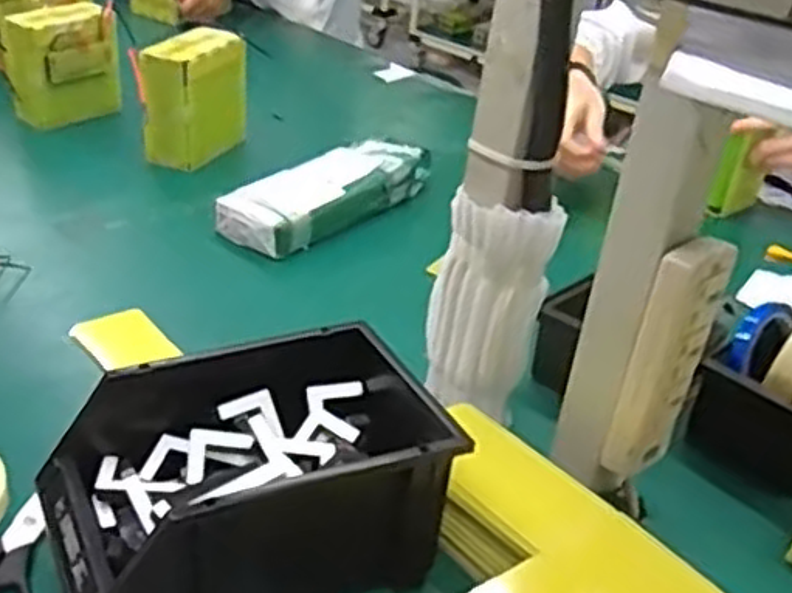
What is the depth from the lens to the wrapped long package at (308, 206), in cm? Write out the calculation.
Edges: (221, 236), (428, 151)
Physical size across the view ≈ 26.7 cm
Size in pixels = √((428 - 221)² + (236 - 151)²) = 224 px
Focal length ≈ 910 px
Distance from the camera = focal length × physical size / size in pixels = 910 × 26.7 / 224 = 108.5 cm
